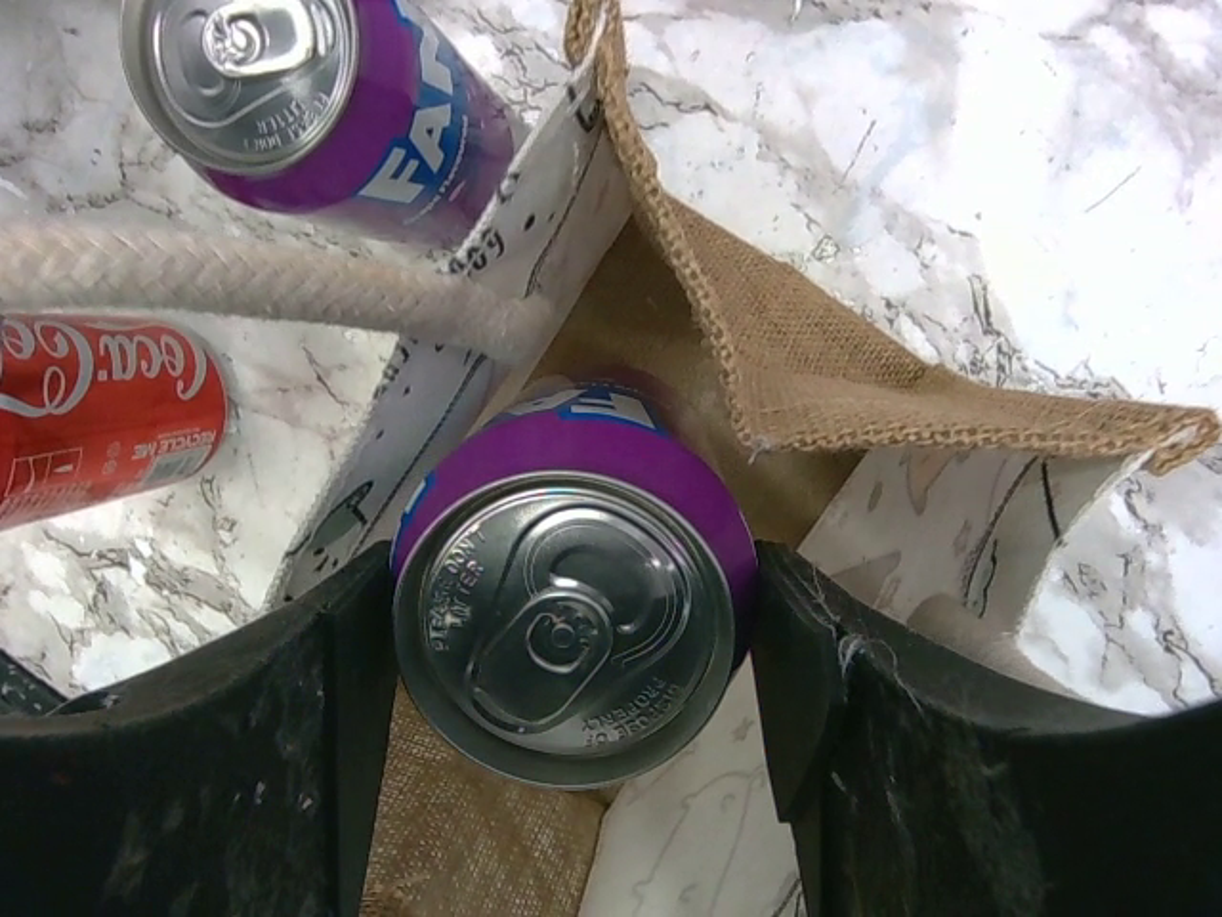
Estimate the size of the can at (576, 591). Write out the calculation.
True span ≈ 6.1 cm
Endpoints: (416, 705), (725, 487)
Apparent span = sqrt((725 - 416)^2 + (705 - 487)^2) = 378 px
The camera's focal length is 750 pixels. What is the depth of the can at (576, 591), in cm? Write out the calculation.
Depth = focal length * true span / apparent span = 750 * 6.1 / 378 = 12.1 cm
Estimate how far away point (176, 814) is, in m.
0.064
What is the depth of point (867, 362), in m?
0.233
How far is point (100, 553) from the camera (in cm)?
31.3
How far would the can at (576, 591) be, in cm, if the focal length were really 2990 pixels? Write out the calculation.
Depth = focal length * true span / apparent span = 2990 * 6.1 / 378 = 48.3 cm
